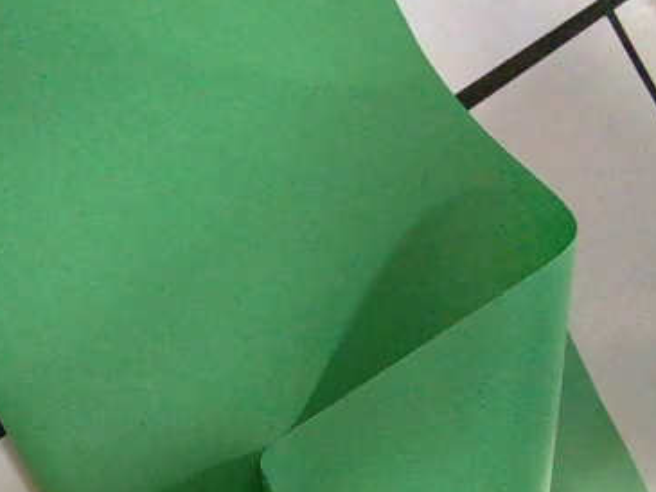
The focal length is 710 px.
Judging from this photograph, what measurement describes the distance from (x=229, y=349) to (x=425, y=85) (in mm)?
66

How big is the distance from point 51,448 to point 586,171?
0.12 m

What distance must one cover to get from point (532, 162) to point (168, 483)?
0.10 metres

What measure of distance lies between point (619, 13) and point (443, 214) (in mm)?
87

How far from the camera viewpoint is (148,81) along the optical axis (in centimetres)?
10.4

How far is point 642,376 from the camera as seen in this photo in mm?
150

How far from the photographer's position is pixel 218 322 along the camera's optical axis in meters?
0.10

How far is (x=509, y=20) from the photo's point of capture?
0.16m

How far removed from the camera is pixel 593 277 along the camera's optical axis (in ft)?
0.49

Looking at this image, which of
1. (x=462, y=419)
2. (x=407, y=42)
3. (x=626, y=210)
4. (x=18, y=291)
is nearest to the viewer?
(x=18, y=291)

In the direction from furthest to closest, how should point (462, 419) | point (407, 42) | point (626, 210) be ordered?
point (626, 210) > point (407, 42) > point (462, 419)

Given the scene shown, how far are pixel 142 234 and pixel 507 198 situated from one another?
0.243 ft

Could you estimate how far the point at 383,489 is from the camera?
0.10 meters

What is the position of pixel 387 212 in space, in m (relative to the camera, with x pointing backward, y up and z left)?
(-0.122, 0.005, -0.010)

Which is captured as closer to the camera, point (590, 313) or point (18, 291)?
point (18, 291)

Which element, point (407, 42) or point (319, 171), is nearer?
point (319, 171)

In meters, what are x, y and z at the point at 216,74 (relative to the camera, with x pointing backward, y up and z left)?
(-0.111, 0.026, 0.017)

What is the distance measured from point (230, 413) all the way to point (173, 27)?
0.06 metres

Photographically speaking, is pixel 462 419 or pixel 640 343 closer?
pixel 462 419

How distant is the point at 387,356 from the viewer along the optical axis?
0.373 feet

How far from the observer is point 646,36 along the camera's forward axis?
186mm

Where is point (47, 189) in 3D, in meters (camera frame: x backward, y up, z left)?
(-0.091, 0.007, 0.037)

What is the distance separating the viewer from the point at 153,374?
0.09 meters
